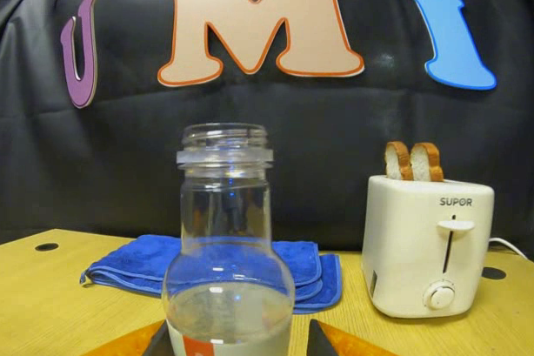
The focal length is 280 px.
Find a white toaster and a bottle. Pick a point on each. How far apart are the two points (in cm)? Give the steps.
White toaster: at (427, 220), depth ≈ 22.3 cm
Bottle: at (226, 281), depth ≈ 10.1 cm
Offset in the image plane ≈ 17.9 cm
Depth offset = 22.3 - 10.1 = 12.2 cm
Straight-line distance = √(offset in the image plane² + depth offset²) = √(17.9² + 12.2²) = 21.7 cm
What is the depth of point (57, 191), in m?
0.602
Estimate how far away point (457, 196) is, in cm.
20.6
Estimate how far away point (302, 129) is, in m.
0.443
